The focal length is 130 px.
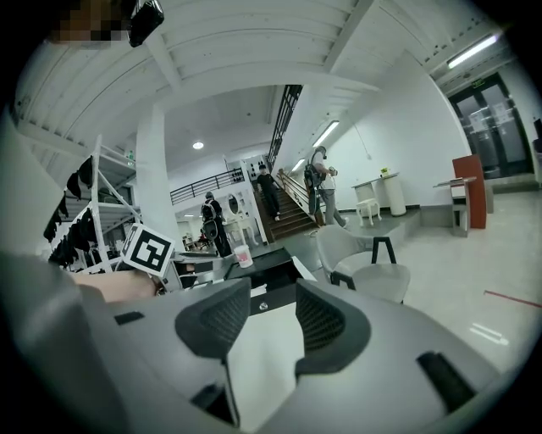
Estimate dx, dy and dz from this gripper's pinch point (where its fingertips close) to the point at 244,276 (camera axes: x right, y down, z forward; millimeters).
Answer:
(-93, 150, 299)

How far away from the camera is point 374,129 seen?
2.020m

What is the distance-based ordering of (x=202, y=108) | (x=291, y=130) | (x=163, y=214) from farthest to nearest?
(x=202, y=108) > (x=291, y=130) > (x=163, y=214)

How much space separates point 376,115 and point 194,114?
6799mm

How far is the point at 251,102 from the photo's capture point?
498.9 cm

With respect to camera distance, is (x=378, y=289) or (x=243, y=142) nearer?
(x=378, y=289)

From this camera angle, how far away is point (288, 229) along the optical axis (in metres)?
3.487

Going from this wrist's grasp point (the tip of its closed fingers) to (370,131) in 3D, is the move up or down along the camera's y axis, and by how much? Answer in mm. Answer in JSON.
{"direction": "up", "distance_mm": 1963}

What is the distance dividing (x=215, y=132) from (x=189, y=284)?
8.307m

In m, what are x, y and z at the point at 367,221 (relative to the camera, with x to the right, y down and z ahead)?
(1.948, 0.098, 2.306)

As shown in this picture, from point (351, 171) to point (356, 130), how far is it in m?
1.116

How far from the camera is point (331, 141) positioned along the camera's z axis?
3.469 metres

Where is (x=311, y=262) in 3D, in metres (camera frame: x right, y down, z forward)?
(0.496, 0.603, 1.612)

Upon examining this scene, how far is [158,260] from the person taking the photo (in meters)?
0.154

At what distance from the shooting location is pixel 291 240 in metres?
2.880

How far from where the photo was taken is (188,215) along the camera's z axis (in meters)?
6.396

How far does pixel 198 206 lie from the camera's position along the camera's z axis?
6.516 meters

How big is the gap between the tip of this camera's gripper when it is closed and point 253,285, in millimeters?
362

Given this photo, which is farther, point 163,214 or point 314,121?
point 314,121

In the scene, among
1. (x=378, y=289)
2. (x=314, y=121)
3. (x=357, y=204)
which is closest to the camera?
(x=378, y=289)

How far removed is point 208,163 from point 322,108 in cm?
721.4

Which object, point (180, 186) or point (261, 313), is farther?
point (180, 186)

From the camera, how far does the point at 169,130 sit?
14.657 feet

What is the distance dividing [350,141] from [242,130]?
21.410 ft

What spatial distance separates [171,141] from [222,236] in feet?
21.144

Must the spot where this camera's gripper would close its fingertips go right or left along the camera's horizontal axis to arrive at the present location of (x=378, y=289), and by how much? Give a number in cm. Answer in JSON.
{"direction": "right", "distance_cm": 58.9}

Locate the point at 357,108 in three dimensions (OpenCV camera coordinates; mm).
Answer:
(1965, -2529, 2138)
